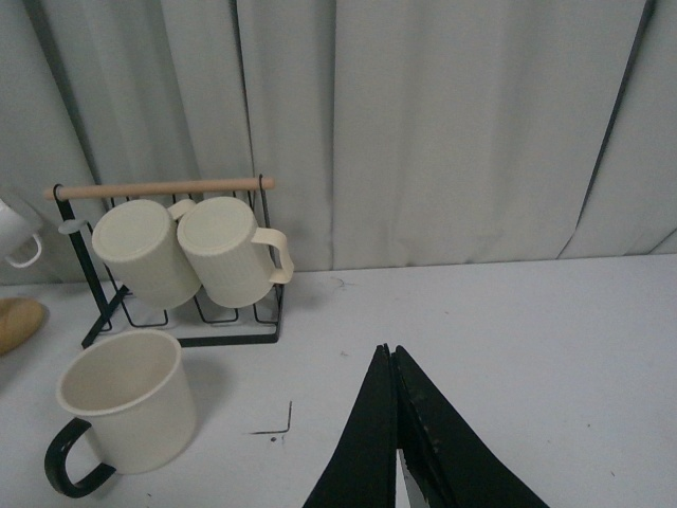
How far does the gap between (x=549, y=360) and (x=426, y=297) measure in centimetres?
16.4

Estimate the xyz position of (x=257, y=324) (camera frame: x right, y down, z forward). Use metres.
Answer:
(-0.100, 0.079, 0.514)

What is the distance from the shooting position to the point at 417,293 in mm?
569

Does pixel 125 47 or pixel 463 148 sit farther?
pixel 463 148

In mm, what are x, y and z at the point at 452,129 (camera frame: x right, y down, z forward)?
(133, -153, 496)

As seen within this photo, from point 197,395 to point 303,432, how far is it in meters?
0.120

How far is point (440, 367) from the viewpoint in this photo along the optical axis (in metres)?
0.453

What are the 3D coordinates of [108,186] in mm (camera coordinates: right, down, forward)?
(-247, -77, 447)

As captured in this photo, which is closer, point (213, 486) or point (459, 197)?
point (213, 486)

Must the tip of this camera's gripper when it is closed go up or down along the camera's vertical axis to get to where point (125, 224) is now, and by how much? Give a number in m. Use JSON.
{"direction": "up", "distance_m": 0.055}

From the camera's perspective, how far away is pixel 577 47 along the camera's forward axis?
1.464 ft

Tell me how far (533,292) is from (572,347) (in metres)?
0.107

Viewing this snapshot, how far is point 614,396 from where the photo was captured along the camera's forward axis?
0.414 meters

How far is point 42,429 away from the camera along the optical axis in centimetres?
39.9

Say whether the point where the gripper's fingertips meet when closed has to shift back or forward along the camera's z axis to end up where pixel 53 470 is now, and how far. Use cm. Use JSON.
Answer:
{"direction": "forward", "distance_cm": 19.3}

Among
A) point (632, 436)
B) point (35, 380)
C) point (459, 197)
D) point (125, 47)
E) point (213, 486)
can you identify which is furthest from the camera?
point (459, 197)

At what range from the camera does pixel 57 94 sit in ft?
1.492

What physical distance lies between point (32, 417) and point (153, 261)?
0.201 m

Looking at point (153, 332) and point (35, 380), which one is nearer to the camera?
point (153, 332)

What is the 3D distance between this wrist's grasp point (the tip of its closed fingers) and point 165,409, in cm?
29.0

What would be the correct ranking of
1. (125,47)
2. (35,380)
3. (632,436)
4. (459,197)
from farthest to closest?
(459,197) → (35,380) → (125,47) → (632,436)

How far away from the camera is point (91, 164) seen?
0.513 metres

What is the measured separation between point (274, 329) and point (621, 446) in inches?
14.39

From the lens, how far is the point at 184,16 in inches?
15.87

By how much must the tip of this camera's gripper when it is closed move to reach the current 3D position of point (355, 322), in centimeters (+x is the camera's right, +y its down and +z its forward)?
(1.3, 5.5, 42.1)

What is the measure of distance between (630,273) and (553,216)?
15.1cm

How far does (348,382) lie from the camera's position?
438mm
